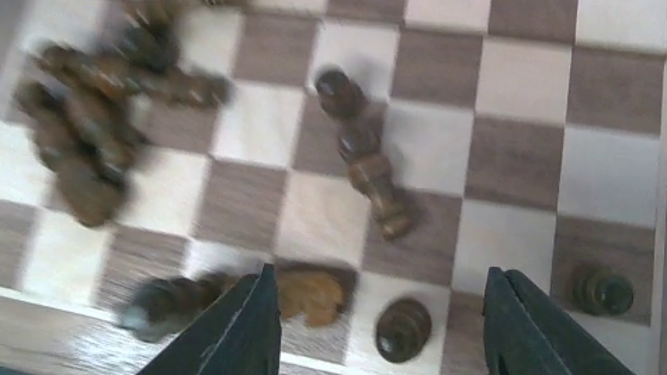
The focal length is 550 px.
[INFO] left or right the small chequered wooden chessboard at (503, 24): right
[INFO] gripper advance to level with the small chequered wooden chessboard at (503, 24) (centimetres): 12.2
